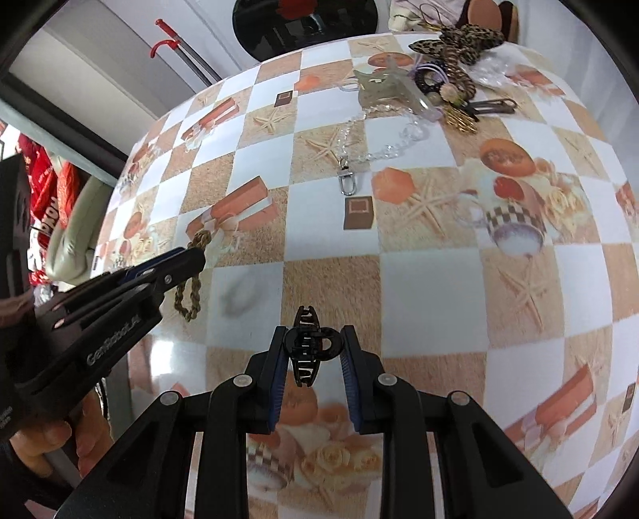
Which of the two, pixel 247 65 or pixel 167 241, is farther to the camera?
pixel 247 65

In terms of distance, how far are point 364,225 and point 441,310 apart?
7.3 cm

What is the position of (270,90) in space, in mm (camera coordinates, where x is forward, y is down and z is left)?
(237, -223, 52)

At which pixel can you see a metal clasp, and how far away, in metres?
[346, 173], 0.172 metres

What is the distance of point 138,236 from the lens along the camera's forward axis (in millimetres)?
256

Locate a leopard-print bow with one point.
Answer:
[459,40]

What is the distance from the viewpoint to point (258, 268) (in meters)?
0.18

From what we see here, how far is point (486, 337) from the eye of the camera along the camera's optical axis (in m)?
0.12

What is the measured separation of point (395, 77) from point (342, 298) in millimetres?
191

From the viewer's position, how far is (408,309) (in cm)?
13.6

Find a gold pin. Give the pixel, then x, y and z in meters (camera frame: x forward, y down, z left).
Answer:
(463,118), at (0.148, -0.130, -0.127)

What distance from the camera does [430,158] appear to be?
0.15m

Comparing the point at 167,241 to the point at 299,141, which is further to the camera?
the point at 167,241

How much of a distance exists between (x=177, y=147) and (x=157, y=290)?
27.0 cm

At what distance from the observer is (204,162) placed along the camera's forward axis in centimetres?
24.0

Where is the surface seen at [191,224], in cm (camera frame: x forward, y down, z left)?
(21.9, -4.7, 12.1)

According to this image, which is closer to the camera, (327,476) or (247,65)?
(327,476)

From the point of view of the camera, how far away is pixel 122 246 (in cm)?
27.0

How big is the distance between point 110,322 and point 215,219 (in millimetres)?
152

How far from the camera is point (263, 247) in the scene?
181 millimetres
